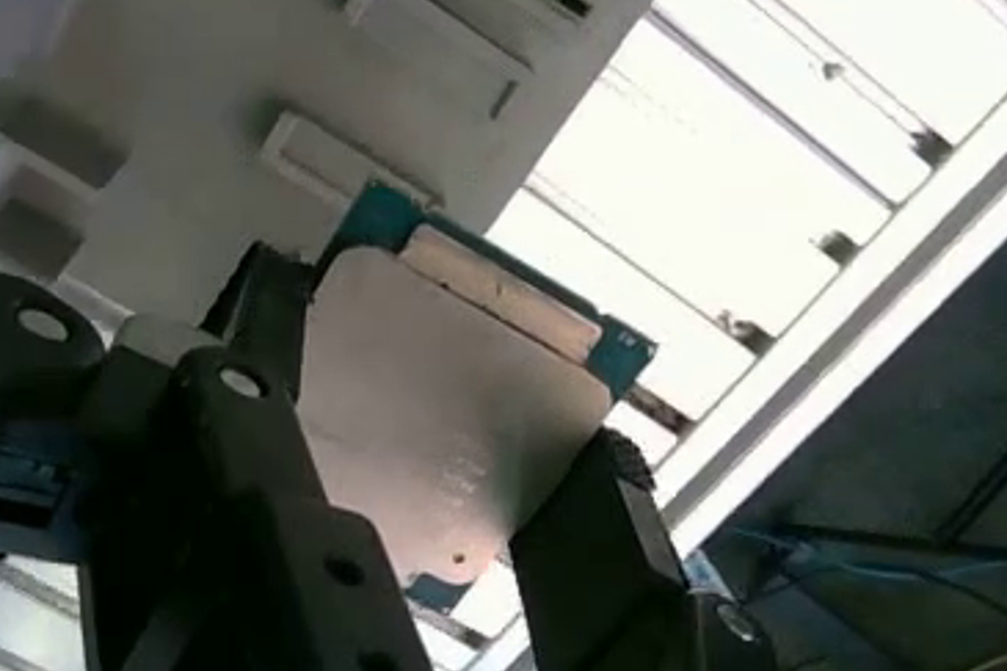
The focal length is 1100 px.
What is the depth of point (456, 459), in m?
0.153
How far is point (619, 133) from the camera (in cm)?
33.9
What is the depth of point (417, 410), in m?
0.149
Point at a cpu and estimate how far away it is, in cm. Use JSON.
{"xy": [451, 412], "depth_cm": 14.9}
